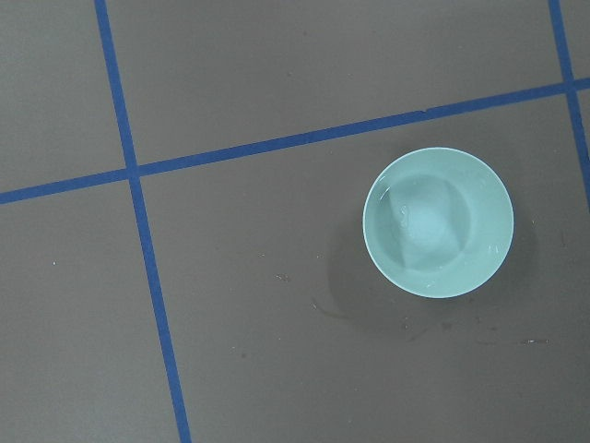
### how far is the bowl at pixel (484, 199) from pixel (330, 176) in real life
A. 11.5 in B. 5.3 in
B

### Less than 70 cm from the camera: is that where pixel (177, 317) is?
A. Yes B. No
A

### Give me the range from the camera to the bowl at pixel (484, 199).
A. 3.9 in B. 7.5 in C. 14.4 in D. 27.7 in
C

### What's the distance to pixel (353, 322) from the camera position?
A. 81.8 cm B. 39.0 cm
B

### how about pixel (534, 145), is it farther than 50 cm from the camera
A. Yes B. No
B

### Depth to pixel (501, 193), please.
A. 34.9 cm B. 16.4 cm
A

